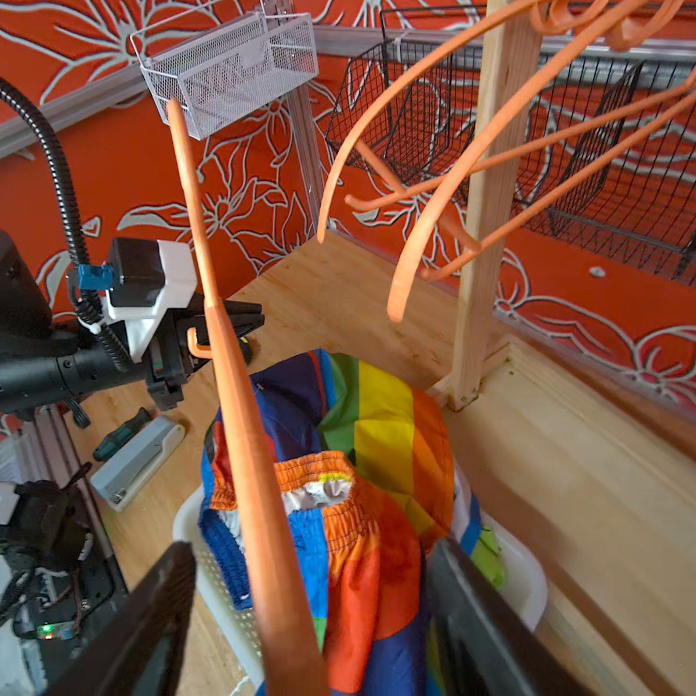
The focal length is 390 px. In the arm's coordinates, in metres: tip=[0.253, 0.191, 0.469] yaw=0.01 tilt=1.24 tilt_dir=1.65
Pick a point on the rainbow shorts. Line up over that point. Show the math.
Rainbow shorts: at (383, 458)
Going straight down, the gripper lands at: (315, 561)
Error right in the picture ≈ 0.015 m
Error up in the picture ≈ 0.184 m
Picture right, in the arm's axes = (cos(yaw), sin(yaw)) = (cos(0.01), sin(0.01)) = (1.000, 0.010)
Picture up, in the arm's axes = (-sin(yaw), cos(yaw)) = (-0.010, 1.000)
Move = error right × picture right + error up × picture up = 0.015 × (1.000, 0.010) + 0.184 × (-0.010, 1.000) = (0.013, 0.184) m
Target = tip + move = (0.253, 0.191) + (0.013, 0.184) = (0.266, 0.375) m
Distance to move = √(0.013² + 0.184²) = 0.184 m
Already lined up (within 0.02 m)? 0.184 ≥ 0.02, so no
